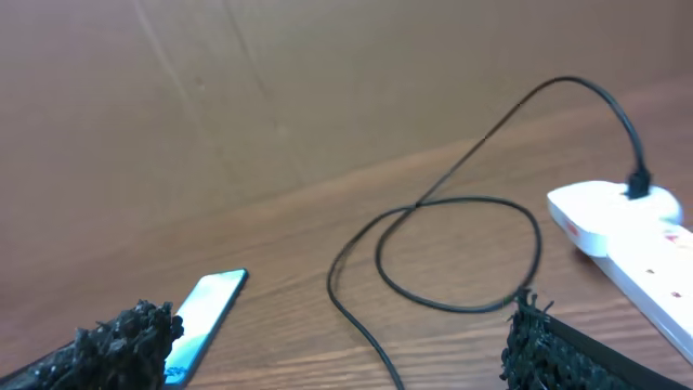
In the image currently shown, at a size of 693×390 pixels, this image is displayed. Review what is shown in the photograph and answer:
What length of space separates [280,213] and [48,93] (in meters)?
0.470

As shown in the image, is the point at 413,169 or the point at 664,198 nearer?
the point at 664,198

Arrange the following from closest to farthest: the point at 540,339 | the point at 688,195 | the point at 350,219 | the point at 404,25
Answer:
the point at 540,339, the point at 688,195, the point at 350,219, the point at 404,25

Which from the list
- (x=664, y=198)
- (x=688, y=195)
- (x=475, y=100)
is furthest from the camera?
(x=475, y=100)

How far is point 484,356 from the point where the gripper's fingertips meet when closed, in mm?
215

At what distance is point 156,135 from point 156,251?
211mm

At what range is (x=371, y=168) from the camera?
0.621 meters

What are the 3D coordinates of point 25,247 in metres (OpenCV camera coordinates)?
(-0.717, 0.122, 0.785)

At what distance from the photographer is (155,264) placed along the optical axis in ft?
1.941

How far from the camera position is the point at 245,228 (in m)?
0.591

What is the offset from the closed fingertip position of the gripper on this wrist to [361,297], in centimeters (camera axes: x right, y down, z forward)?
(1.9, 7.1, 26.4)

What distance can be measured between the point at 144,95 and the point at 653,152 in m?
0.741

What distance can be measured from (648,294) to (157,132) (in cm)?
70.0

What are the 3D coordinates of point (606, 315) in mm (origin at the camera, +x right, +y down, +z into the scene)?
(193, 89, 255)

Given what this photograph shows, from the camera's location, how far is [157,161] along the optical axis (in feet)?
2.178

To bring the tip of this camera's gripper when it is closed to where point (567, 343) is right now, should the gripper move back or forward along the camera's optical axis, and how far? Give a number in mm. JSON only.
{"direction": "back", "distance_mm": 23}

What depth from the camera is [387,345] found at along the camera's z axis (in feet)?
0.981

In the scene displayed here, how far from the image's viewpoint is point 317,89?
1.917 feet

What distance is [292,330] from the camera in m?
0.351

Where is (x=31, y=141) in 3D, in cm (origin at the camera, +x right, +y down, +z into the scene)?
(-59.3, -10.0, 66.3)

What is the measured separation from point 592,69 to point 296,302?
22.14 inches

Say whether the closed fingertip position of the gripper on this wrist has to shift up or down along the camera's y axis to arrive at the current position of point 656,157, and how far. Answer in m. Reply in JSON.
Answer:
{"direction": "up", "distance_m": 0.075}

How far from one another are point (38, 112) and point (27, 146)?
0.085 metres

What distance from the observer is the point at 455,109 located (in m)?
0.584

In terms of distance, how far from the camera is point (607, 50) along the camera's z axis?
0.528 m

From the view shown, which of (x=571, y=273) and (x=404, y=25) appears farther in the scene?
(x=404, y=25)

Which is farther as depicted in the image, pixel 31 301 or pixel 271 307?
pixel 31 301
